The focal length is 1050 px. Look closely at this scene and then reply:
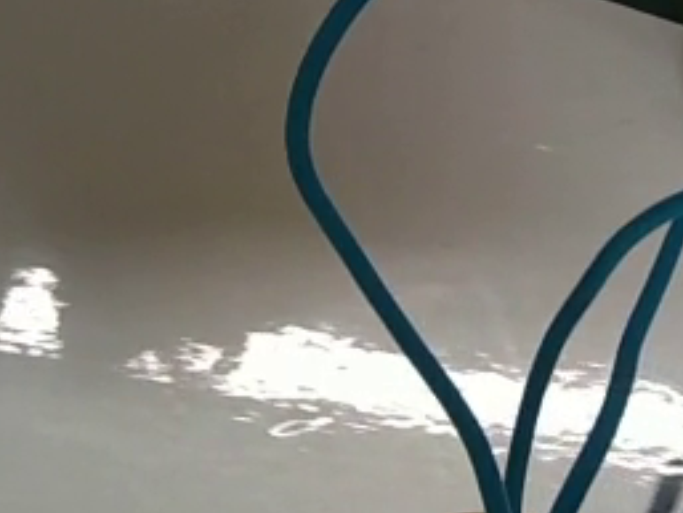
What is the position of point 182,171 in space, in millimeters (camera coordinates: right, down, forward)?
(-17, -9, 118)

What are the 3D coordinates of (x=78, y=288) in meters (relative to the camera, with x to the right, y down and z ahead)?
(-0.029, 0.003, 0.123)

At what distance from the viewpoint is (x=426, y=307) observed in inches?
5.00

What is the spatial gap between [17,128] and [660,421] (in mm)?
86

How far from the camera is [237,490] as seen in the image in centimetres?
13.4

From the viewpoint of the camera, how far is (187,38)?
11.3cm

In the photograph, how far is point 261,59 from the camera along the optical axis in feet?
0.38

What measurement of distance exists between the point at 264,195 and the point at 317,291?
0.01 meters

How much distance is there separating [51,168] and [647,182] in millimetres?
68

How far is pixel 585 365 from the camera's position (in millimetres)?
132

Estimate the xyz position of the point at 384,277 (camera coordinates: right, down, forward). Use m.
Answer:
(0.005, 0.002, 0.125)

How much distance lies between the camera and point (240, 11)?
11.2cm

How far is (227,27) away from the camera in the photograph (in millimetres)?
113

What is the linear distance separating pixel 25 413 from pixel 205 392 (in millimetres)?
20

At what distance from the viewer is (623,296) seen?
0.421 ft

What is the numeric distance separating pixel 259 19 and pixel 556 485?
0.07 meters

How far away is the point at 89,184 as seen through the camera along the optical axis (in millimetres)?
118
